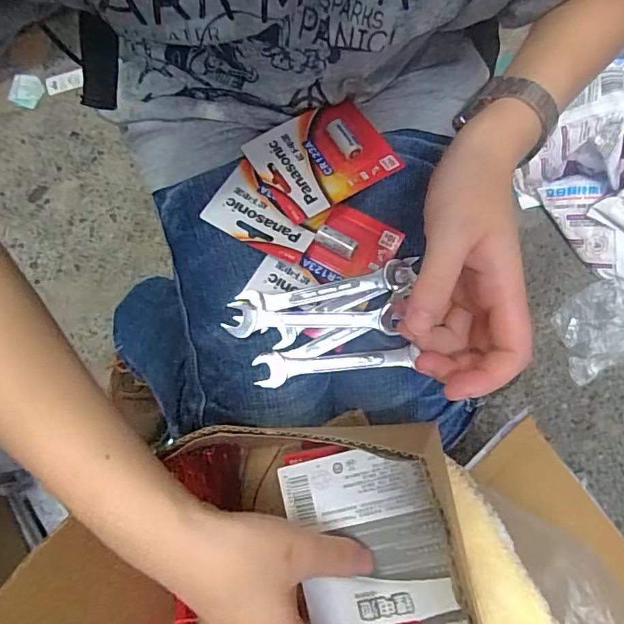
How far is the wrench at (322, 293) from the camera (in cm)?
40.1
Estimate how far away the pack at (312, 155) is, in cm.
42.4
